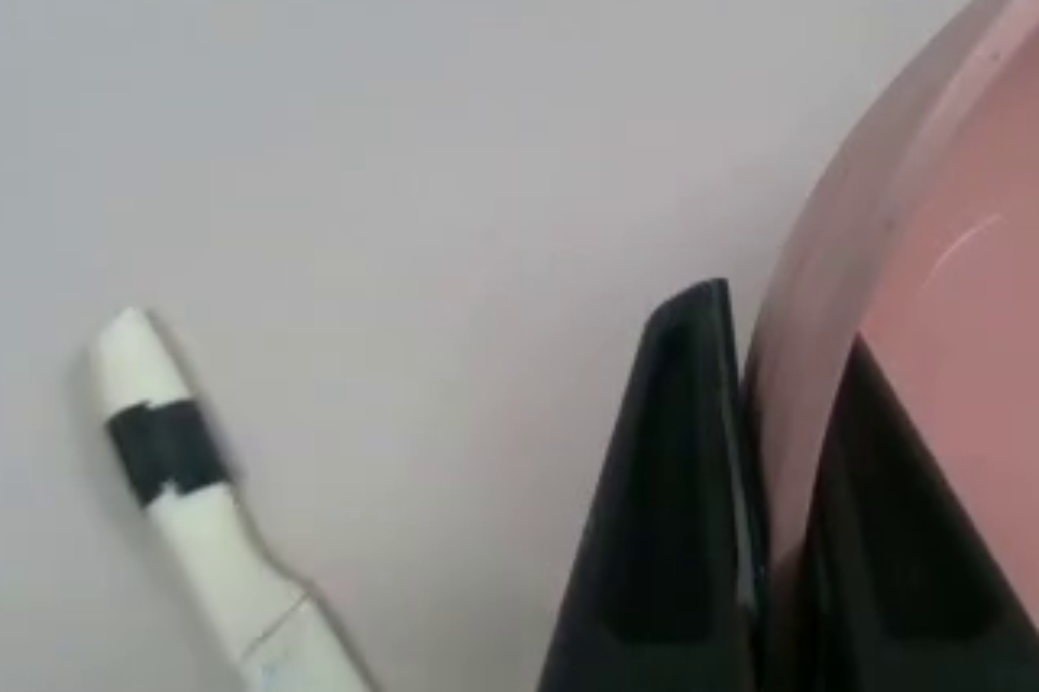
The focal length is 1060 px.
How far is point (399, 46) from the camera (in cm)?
37.4
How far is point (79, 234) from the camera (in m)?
0.316
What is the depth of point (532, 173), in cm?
35.9
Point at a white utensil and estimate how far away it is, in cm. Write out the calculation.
Location: (257, 641)
Opposite edges: (227, 660), (321, 604)
Span in the image = √((321 − 227)² + (660 − 604)²) = 109 px
Actual span ≈ 2.5 cm
Depth = focal length × actual span ÷ span in the image = 1060 × 2.5 ÷ 109 = 24.3 cm
